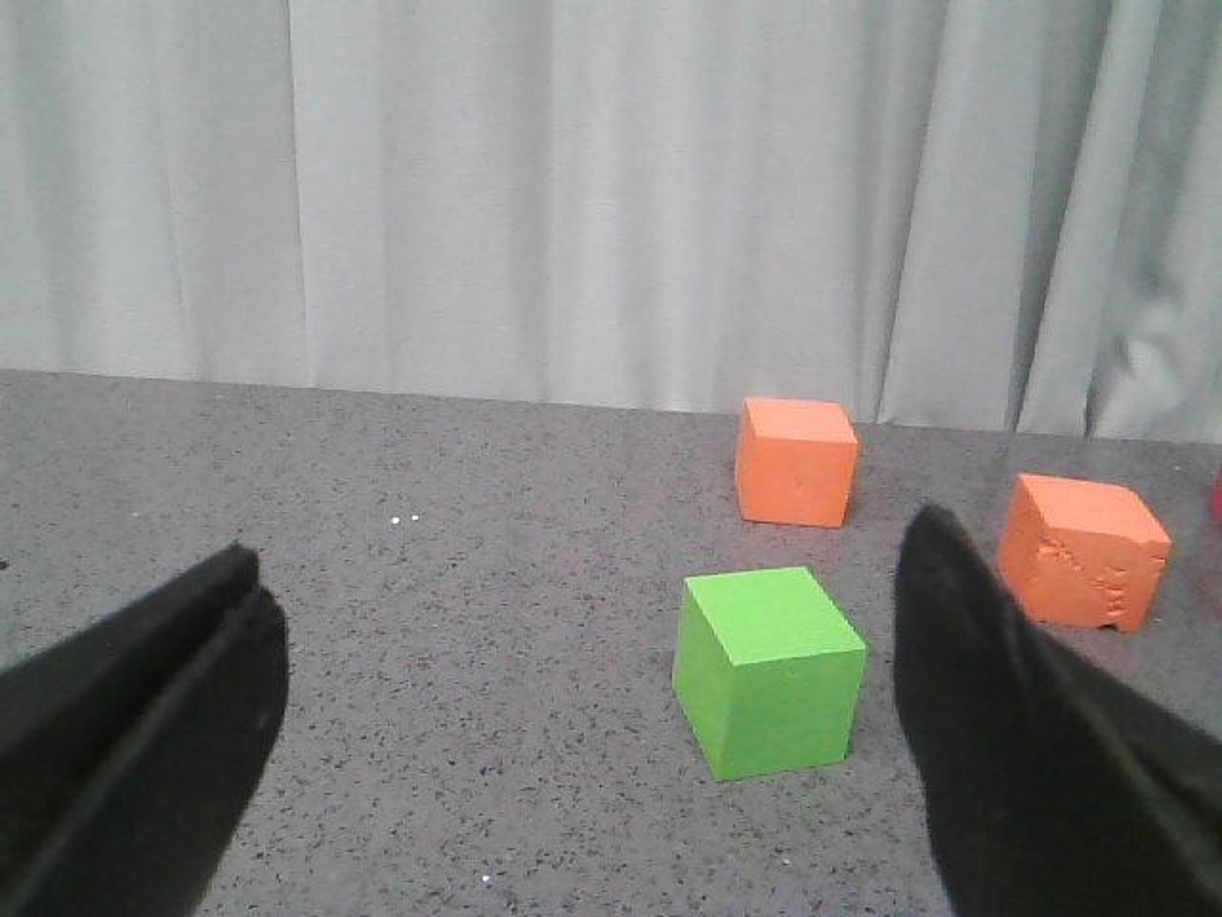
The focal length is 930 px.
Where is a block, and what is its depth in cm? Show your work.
Pixel: (770, 660)
Edge pixels: (760, 572), (779, 770)
Size in the image = √((779 - 760)² + (770 - 572)²) = 199 px
Actual size ≈ 8.3 cm
Depth = focal length × actual size / size in the image = 930 × 8.3 / 199 = 38.8 cm
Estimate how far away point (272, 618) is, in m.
0.094
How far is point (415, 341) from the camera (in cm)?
70.9
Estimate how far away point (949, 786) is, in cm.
9.2
